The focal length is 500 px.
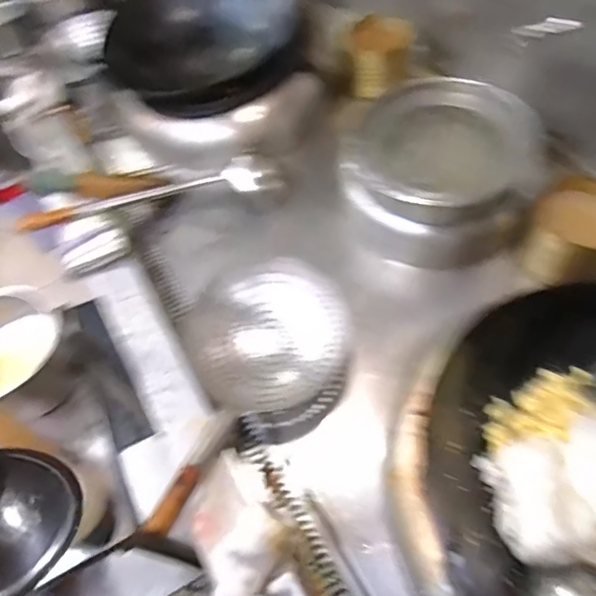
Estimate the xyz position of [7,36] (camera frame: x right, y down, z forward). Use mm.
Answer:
(-785, -706, 1360)

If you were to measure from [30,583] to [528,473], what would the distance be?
52.6cm

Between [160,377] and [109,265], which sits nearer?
[160,377]

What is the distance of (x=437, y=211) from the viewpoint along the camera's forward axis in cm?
85.7

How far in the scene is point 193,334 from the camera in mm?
795

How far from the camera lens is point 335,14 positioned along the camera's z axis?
3.922 ft

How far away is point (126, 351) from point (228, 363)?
17.4 centimetres

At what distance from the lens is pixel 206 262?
1068mm

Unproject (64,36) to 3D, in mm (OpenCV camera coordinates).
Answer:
(-622, -698, 1342)

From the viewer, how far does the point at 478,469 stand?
0.597m

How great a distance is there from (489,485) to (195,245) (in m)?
0.729

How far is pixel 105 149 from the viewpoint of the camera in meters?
1.259

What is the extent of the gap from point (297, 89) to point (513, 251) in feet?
1.894

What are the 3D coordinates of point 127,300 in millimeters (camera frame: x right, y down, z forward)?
(-306, 5, 904)

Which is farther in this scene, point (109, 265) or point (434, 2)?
point (434, 2)

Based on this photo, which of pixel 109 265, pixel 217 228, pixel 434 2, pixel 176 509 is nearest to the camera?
pixel 176 509

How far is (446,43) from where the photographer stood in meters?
1.222

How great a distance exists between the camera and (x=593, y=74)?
1006mm

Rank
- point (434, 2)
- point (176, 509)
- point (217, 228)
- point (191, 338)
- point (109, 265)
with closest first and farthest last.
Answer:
1. point (176, 509)
2. point (191, 338)
3. point (109, 265)
4. point (217, 228)
5. point (434, 2)

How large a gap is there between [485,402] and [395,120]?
0.533 metres

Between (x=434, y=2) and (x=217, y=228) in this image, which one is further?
(x=434, y=2)

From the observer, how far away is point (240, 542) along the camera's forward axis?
0.596 meters

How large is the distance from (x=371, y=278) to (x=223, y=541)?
0.578m
